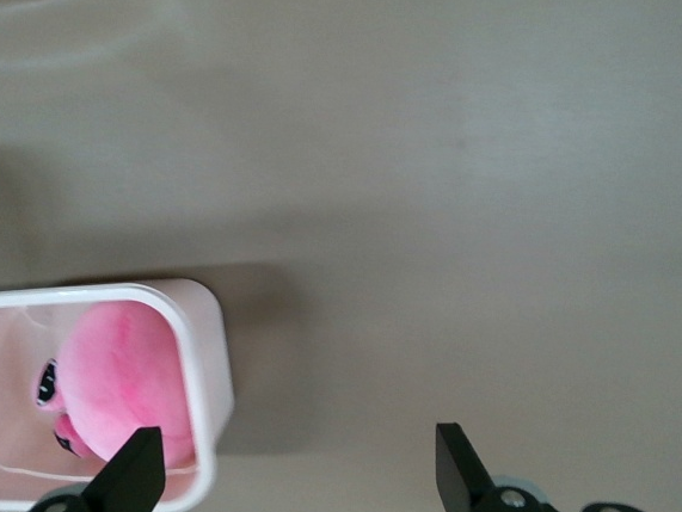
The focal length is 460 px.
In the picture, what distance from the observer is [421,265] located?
1.706 ft

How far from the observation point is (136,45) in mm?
516

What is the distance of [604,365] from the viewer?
514 mm

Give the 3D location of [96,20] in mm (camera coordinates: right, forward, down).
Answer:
(-277, 518, -267)

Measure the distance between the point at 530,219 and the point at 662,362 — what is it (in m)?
0.21

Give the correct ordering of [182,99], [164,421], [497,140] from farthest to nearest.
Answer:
[182,99], [497,140], [164,421]

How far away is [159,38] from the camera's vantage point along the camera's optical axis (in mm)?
512

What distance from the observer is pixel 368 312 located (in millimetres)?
537

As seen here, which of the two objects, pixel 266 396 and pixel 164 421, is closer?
pixel 164 421

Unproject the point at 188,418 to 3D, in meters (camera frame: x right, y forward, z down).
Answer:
(-0.154, 0.457, 0.163)

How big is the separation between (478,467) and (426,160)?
415 millimetres

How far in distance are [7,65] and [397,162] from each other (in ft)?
1.56

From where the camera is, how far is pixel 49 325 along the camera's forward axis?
586 millimetres

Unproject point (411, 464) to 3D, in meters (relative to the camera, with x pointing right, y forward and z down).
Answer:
(0.087, 0.563, 0.257)

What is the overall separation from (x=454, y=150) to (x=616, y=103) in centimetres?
16.4

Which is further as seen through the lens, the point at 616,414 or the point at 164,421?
the point at 616,414

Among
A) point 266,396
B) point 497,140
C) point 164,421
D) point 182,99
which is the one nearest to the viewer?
point 164,421

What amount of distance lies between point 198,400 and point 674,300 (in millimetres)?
497

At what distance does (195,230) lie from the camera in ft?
1.79

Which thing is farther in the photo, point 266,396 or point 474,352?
point 266,396

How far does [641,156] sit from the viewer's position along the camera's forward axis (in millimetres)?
473

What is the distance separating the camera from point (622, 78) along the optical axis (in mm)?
463

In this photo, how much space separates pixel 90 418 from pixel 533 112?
53.5cm
